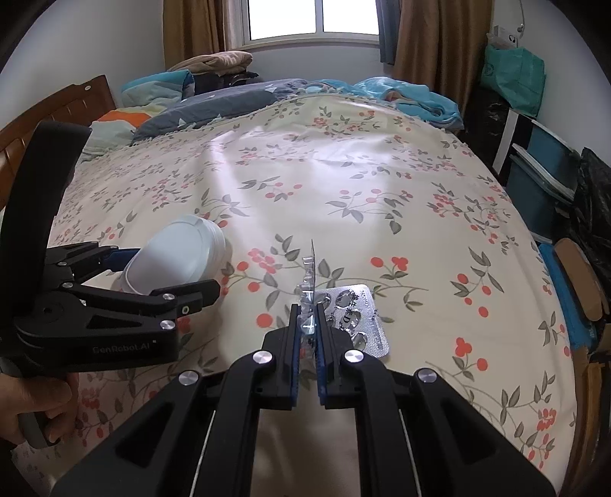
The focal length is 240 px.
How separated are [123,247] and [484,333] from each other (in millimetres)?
361

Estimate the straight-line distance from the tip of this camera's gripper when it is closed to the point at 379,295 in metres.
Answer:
0.061

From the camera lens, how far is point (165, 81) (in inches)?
30.49

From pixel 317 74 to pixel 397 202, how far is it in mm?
1665

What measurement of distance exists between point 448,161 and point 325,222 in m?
0.294

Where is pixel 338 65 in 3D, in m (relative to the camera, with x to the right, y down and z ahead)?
(0.254, -1.339, 1.263)

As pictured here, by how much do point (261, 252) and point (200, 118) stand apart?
2.086ft

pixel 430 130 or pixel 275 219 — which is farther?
pixel 430 130

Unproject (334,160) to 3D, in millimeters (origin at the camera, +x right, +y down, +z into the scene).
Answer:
(47, -135, 320)

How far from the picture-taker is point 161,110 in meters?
0.808

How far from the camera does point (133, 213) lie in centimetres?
26.6

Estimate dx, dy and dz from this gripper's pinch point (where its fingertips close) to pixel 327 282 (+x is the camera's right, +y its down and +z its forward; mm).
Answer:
(17, -16, 39)

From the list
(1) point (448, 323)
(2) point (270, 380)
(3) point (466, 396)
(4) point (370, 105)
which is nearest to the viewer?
(2) point (270, 380)

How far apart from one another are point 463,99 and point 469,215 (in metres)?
1.583

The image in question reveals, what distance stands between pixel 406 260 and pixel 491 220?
0.162m

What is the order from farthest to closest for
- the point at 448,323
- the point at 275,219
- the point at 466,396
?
the point at 275,219 > the point at 448,323 > the point at 466,396

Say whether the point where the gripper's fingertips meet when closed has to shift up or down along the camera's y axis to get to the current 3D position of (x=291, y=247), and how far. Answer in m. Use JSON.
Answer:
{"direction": "up", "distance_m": 0.042}

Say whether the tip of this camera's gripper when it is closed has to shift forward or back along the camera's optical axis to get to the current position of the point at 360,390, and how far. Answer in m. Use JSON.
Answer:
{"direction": "back", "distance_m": 0.067}

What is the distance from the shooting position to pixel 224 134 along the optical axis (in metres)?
0.475

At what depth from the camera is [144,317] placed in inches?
3.41

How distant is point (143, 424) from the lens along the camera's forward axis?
3.9cm

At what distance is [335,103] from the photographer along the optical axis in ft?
1.414

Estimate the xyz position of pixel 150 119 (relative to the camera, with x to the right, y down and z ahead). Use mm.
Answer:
(-569, -503, 639)

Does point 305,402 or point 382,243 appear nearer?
point 305,402

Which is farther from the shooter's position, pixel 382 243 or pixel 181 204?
pixel 181 204

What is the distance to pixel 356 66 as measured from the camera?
1241 millimetres

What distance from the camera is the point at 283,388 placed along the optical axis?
0.213 feet
